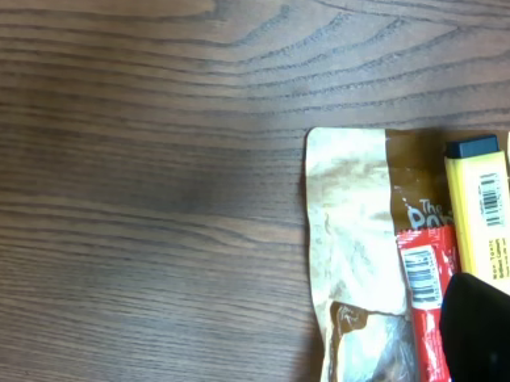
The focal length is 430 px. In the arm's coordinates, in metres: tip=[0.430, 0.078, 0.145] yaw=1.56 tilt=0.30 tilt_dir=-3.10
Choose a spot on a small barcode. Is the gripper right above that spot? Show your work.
Small barcode: at (489, 180)
Going straight down, the gripper lands at: (207, 163)
Gap right in the picture ~ 0.136 m
Gap up in the picture ~ 0.001 m
Picture right, in the arm's axes = (cos(yaw), sin(yaw)) = (cos(1.56), sin(1.56)) = (0.011, 1.000)
Picture up, in the arm's axes = (-sin(yaw), cos(yaw)) = (-1.000, 0.011)
Move = gap right * picture right + gap up * picture up = 0.136 * (0.011, 1.000) + 0.001 * (-1.000, 0.011) = (0.000, 0.136) m
Goal = tip + move = (0.430, 0.078) + (0.000, 0.136) = (0.430, 0.214) m
Length of the move = sqrt(0.000**2 + 0.136**2) = 0.136 m
Lined up (within 0.02 m)? 0.136 >= 0.02, so no
